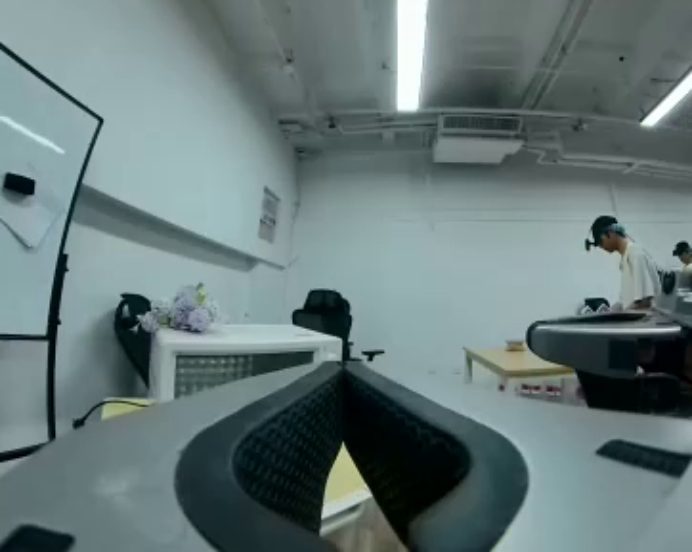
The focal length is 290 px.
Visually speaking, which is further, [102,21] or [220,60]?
[220,60]

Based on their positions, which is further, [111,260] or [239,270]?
[239,270]

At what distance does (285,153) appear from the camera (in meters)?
3.138

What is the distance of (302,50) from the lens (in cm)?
205.3

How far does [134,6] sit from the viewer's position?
86.5cm

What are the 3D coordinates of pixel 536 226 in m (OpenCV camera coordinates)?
(2.298, -0.526, 3.111)

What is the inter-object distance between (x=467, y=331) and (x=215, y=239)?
107.72 inches

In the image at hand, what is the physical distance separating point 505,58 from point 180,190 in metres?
3.032

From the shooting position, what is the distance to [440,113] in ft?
8.561

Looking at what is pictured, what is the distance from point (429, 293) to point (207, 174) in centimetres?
255.4

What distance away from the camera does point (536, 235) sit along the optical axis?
3105 mm

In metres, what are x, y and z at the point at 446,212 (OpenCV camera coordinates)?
(1.200, -0.725, 3.278)

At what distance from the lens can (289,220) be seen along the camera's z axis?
3429 mm

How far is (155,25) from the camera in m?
1.038

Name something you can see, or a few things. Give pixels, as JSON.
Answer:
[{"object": "oven", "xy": [236, 356]}]

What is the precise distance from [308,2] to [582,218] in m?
3.832

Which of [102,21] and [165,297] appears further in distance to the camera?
[165,297]

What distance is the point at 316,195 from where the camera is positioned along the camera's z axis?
138.73 inches
